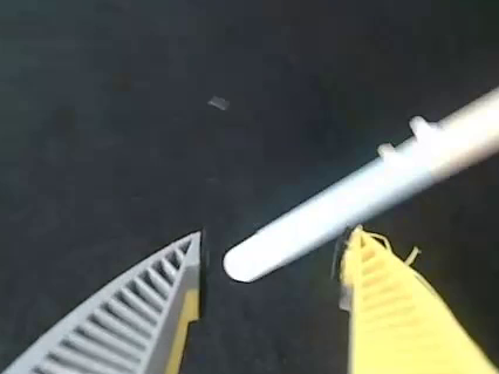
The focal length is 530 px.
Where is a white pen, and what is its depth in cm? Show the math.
Pixel: (431, 154)
Edge pixels: (410, 127), (438, 180)
Span in pixels = sqrt((438 - 410)**2 + (180 - 127)**2) = 60 px
Physical span ~ 2.0 cm
Distance from the camera = focal length * physical span / span in pixels = 530 * 2.0 / 60 = 17.7 cm
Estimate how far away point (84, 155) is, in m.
0.200
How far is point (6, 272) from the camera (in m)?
0.199
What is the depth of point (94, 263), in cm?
19.4
